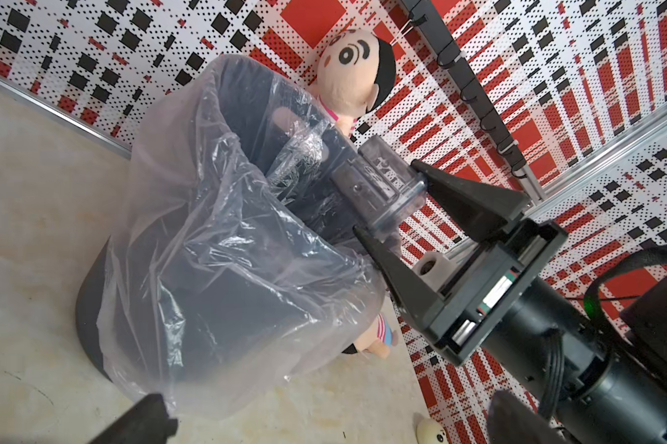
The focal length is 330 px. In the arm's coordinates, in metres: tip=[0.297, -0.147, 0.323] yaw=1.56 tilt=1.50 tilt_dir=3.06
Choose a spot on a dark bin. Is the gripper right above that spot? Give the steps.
Dark bin: at (237, 247)
Going straight down, the gripper lands: below the picture
Offset right in the picture ≈ -0.020 m
Offset up in the picture ≈ 0.103 m
Picture right, in the arm's axes = (cos(yaw), sin(yaw)) = (cos(1.56), sin(1.56)) = (0.011, 1.000)
Picture up, in the arm's axes = (-sin(yaw), cos(yaw)) = (-1.000, 0.011)
Move = offset right × picture right + offset up × picture up = -0.020 × (0.011, 1.000) + 0.103 × (-1.000, 0.011) = (-0.103, -0.019) m
Target = tip + move = (0.297, -0.147) + (-0.103, -0.019) = (0.194, -0.166) m
Distance to move = √((-0.103)² + (-0.019)²) = 0.105 m
Lined up (within 0.02 m)? 0.105 ≥ 0.02, so no
